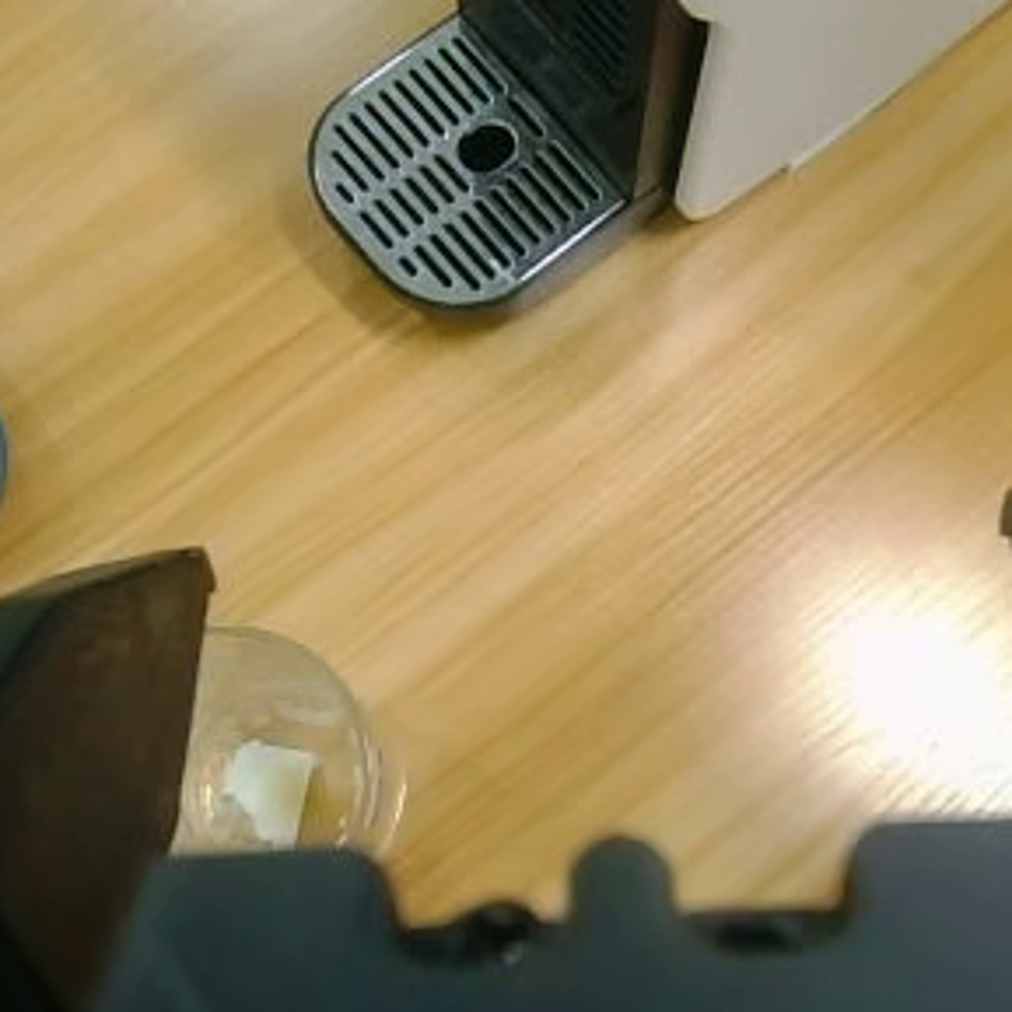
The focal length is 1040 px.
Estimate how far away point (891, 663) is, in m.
0.33
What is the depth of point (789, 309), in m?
0.35
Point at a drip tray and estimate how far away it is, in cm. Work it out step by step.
Location: (456, 183)
Opposite edges: (367, 78), (538, 278)
Size in pixels = √((538 - 367)² + (278 - 78)²) = 263 px
Actual size ≈ 8.2 cm
Depth = focal length · actual size / size in pixels = 1040 · 8.2 / 263 = 32.4 cm
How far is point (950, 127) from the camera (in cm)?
36.2
